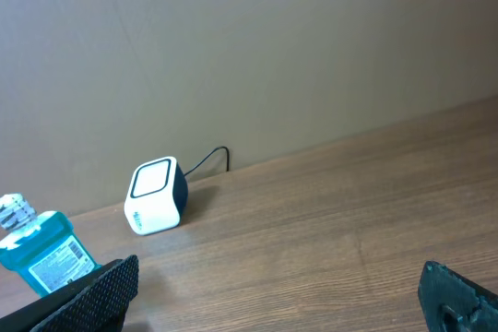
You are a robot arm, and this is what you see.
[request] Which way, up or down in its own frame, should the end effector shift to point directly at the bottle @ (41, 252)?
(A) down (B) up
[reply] A
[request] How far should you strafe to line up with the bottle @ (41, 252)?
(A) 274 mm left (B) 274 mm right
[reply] A
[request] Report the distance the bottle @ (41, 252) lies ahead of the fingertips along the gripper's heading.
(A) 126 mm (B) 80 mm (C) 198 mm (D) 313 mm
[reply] C
